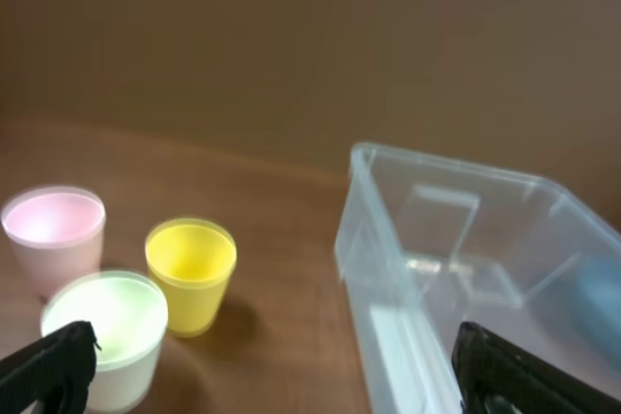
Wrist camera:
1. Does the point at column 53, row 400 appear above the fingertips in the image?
no
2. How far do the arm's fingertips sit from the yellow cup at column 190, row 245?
approximately 27.3 cm
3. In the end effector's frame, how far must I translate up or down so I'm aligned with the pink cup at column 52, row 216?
down: 8.4 cm
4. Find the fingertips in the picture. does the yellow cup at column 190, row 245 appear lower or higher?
higher
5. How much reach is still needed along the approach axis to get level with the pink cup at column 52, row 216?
approximately 22.8 cm
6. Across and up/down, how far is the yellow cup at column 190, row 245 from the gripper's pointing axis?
left: 8.2 cm, down: 11.7 cm
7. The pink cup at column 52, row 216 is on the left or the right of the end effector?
left
